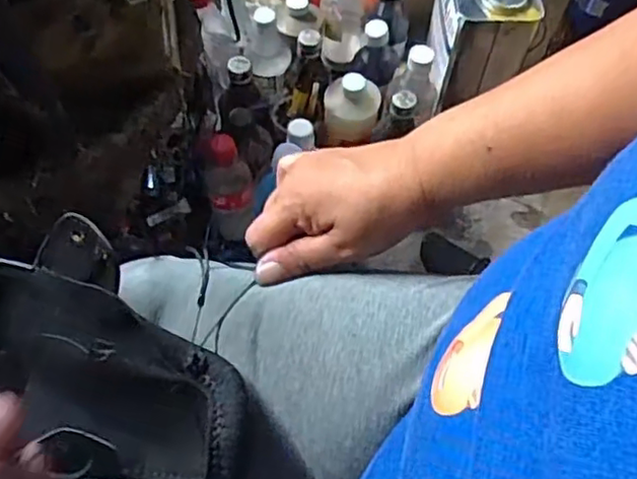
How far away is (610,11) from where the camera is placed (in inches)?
34.83

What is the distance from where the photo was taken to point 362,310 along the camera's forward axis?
36.2 centimetres

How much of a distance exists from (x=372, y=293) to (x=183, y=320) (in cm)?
10.7

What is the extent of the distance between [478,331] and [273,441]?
0.148m

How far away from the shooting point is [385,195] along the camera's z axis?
14.68 inches

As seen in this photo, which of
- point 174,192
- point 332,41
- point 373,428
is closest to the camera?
point 373,428

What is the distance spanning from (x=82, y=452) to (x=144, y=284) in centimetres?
9.7

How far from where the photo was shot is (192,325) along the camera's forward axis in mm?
359

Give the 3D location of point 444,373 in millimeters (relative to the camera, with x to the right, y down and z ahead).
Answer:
(47, 50, 243)

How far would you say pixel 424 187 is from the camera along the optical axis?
370mm

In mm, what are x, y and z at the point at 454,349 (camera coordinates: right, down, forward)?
(52, 42, 248)

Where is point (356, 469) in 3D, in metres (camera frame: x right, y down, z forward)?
(0.020, 0.121, 0.342)

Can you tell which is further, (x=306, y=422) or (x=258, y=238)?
(x=258, y=238)

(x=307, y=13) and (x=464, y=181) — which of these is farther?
(x=307, y=13)

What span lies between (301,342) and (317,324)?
14 millimetres

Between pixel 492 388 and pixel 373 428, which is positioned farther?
pixel 373 428

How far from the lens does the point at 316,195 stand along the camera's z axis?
0.380 meters

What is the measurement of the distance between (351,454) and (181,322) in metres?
0.116

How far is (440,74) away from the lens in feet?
2.945

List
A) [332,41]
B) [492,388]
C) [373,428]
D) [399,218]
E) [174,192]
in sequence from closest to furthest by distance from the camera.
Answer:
1. [492,388]
2. [373,428]
3. [399,218]
4. [174,192]
5. [332,41]

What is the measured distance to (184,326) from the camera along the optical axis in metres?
0.358

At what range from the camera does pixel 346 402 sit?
1.117ft

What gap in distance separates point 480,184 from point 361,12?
0.681 meters
